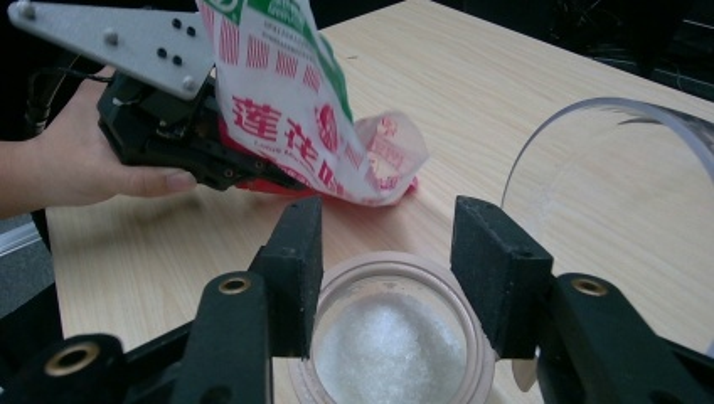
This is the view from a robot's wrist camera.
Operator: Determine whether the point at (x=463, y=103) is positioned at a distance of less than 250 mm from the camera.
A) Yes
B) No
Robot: B
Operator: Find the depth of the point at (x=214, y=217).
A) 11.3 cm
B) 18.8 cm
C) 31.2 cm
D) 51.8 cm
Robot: C
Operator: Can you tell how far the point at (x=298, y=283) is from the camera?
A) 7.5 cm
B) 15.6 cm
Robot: A
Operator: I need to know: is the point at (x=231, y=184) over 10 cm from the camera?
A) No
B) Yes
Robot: B
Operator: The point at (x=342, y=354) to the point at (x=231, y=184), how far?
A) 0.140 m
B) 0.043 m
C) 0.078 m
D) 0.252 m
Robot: A
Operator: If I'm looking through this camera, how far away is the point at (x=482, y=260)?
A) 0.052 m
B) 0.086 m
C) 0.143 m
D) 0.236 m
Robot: B
